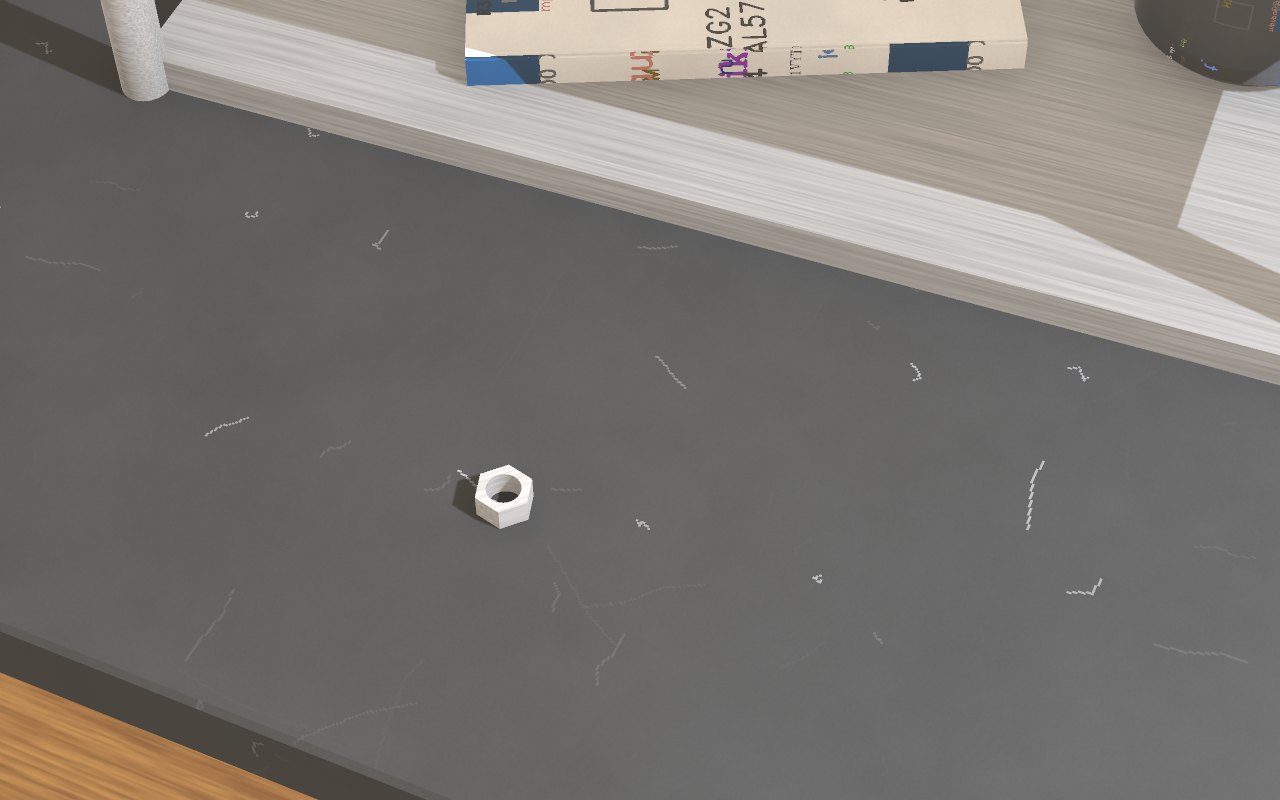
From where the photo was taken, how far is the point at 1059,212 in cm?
80.1

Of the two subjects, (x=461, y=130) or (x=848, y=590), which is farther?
(x=461, y=130)

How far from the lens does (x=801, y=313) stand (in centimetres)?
79.3

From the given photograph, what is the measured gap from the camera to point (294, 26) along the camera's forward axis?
0.866 m

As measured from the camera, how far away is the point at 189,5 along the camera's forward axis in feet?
2.868

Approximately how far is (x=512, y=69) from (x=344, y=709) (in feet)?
0.821

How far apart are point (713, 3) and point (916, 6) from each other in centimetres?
7.1

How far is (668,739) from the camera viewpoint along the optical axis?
0.690 m

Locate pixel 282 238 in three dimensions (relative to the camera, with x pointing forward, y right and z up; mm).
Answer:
(818, -120, 54)

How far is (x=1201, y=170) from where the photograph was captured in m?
0.813

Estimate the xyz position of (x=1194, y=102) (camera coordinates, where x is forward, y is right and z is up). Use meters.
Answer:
(0.834, 0.190, 0.102)

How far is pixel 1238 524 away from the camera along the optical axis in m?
0.735

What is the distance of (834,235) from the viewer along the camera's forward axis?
796 millimetres

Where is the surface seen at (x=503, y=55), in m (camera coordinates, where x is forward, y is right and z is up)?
(0.836, -0.047, 0.118)

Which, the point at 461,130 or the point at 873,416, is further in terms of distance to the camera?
the point at 461,130

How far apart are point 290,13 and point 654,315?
187mm

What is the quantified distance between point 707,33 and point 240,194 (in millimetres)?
170

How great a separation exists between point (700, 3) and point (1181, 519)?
9.96 inches

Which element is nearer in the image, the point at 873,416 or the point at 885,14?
the point at 873,416

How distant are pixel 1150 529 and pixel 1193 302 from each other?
84mm

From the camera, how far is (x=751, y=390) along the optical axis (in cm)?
77.2
